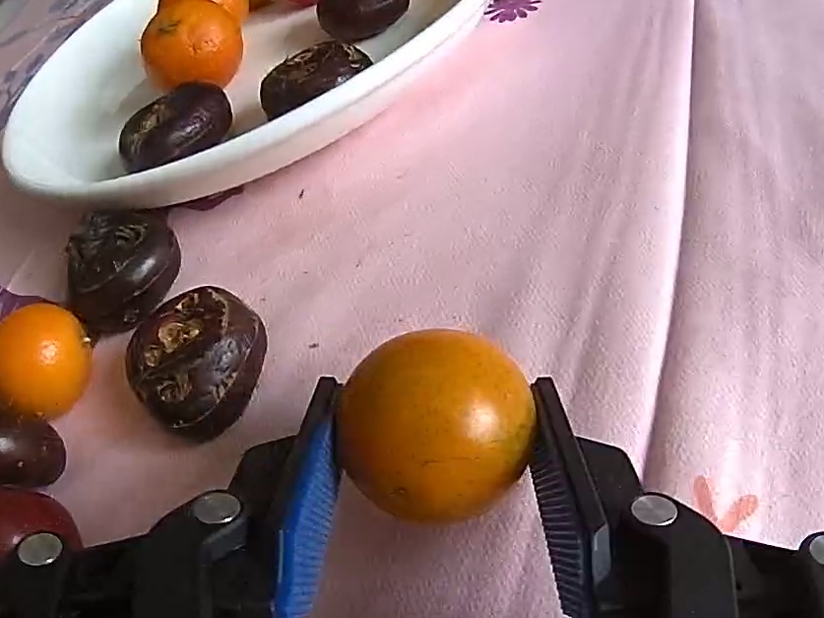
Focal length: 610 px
Question: Placing cropped thumbnails of the orange fruit seen at (437, 424) and the dark plum side by side in their original left-to-right order, which would be at the right end, the dark plum or the orange fruit seen at (437, 424)?
Answer: the orange fruit

Question: The dark plum is not as close as the orange fruit seen at (437, 424) to which side edge of the photo, left or right?
Answer: right

Question: In which direction, right or left, would the white oval plate seen at (81, 103) travel across the frame if it were brought toward the middle?
Answer: right

